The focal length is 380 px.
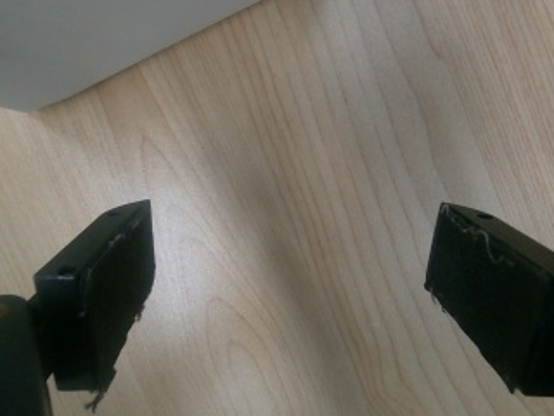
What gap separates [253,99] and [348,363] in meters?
0.124

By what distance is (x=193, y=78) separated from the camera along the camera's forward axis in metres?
0.158

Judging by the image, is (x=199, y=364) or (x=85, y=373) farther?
(x=199, y=364)

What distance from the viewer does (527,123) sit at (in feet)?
0.543

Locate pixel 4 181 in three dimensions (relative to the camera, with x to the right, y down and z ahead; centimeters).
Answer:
(-12.1, -1.2, 15.8)

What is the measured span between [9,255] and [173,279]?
0.075 meters

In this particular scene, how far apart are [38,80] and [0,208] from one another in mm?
69

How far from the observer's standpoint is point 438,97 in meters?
0.163

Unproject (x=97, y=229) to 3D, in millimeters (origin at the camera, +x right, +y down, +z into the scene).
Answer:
(-39, 5, 79)

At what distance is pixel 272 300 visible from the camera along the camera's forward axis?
0.549 feet

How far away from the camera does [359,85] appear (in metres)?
0.161

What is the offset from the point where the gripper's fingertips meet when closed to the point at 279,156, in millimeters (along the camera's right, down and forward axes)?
(-1, -28, 50)

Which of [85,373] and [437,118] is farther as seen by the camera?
[437,118]

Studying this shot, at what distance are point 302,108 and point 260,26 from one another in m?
0.038

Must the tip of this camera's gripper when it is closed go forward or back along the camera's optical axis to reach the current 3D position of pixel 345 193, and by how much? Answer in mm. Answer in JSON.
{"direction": "forward", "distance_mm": 52}

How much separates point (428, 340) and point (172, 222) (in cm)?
12.5

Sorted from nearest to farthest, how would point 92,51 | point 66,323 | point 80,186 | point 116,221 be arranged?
point 66,323 → point 116,221 → point 92,51 → point 80,186

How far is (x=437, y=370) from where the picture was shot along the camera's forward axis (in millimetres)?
173

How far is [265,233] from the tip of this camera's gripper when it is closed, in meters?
0.053

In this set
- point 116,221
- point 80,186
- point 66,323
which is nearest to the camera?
point 66,323

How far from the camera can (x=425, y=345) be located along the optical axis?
0.172 m

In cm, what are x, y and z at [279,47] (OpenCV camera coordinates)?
(0.1, -6.8, 15.9)

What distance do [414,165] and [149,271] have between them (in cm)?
12.1

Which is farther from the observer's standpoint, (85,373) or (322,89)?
(322,89)

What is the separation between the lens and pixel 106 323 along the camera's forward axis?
7.0 centimetres

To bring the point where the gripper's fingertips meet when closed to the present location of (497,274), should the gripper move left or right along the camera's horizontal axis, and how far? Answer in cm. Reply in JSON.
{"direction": "right", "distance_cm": 4.2}

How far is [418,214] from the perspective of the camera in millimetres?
167
